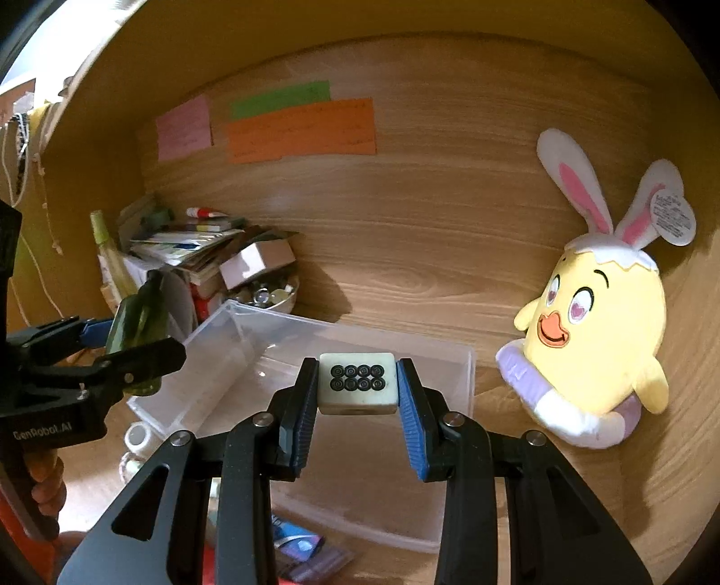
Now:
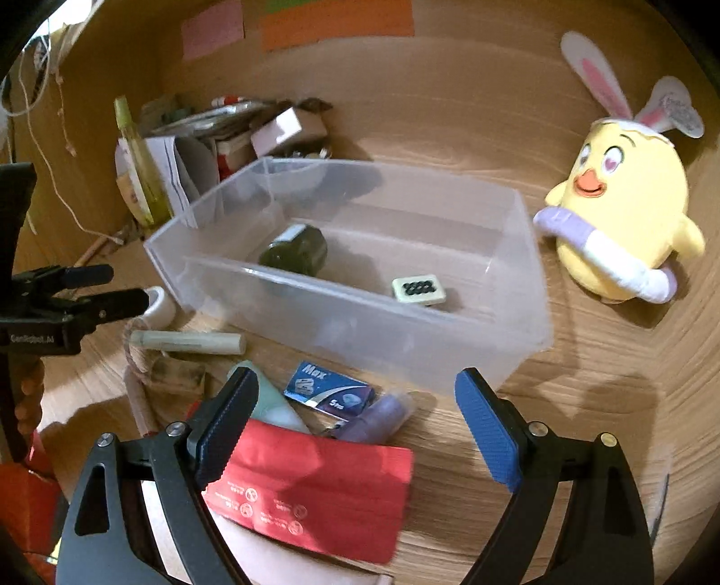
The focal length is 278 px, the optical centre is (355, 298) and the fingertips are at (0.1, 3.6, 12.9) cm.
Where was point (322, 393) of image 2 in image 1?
[282, 539]
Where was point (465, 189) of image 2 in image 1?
[421, 349]
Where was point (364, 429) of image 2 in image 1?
[310, 572]
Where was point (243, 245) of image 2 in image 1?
[219, 383]
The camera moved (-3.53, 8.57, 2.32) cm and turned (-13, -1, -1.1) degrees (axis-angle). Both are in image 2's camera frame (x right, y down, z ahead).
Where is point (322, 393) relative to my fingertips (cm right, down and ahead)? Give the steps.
Match in image 1: (282, 539)
Lens distortion: too large to triangulate
Estimated depth: about 16.0 cm
Right of the camera: about -2.0 cm
Down from the camera: about 5.7 cm
From the fingertips = (right, down, depth) - fingertips = (-2.0, 5.7, 16.0) - (0.1, 3.6, 12.9) = (-2.1, 2.1, 3.1) cm
Would closing now pinch that exact spot? no
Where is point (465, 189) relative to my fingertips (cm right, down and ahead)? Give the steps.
Match in image 1: (421, 349)
Lens distortion: too large to triangulate
Estimated depth: about 21.2 cm
Right of the camera: about 9.5 cm
Down from the camera: about -9.3 cm
From the fingertips = (right, down, depth) - fingertips = (9.5, -9.3, 21.2) - (0.1, 3.6, 12.9) = (9.4, -12.9, 8.3) cm
Would closing now pinch that exact spot? no
